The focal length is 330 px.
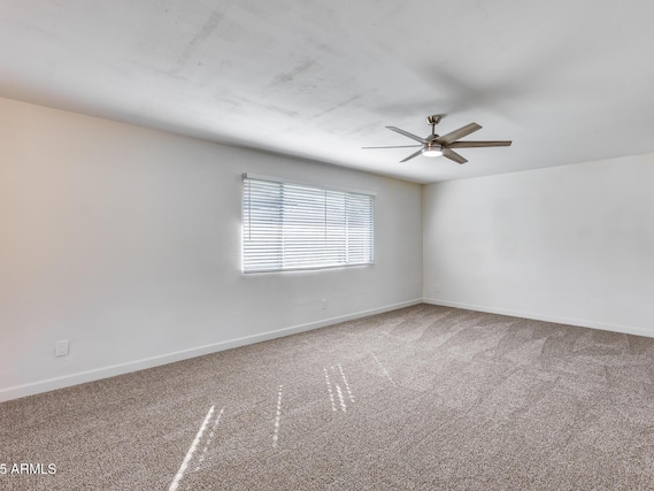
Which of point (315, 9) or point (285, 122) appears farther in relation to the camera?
point (285, 122)

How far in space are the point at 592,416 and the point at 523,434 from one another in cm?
64

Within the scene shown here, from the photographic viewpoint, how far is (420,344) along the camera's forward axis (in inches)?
157

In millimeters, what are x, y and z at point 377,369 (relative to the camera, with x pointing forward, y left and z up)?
(3261, -504, -1220)

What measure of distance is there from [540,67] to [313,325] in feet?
12.5

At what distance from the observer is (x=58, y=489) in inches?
69.2

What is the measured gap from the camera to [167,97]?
2691mm

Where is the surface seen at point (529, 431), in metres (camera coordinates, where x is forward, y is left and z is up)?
(2.12, -1.33, -1.22)

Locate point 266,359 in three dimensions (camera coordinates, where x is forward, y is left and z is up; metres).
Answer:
(3.58, 0.64, -1.21)

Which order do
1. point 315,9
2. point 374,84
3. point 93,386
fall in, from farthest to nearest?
point 93,386, point 374,84, point 315,9

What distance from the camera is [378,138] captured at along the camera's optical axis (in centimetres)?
359

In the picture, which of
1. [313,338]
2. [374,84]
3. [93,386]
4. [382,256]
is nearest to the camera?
[374,84]

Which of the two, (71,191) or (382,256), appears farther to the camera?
(382,256)

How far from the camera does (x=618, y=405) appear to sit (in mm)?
2422

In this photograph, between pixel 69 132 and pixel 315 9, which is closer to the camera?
pixel 315 9

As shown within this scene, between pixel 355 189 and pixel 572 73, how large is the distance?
335cm

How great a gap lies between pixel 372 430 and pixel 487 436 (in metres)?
0.73

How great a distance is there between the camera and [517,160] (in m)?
4.49

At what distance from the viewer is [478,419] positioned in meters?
2.30

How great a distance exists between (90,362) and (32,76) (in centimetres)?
233

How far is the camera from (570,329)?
14.7ft

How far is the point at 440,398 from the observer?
103 inches

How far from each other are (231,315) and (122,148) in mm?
2048
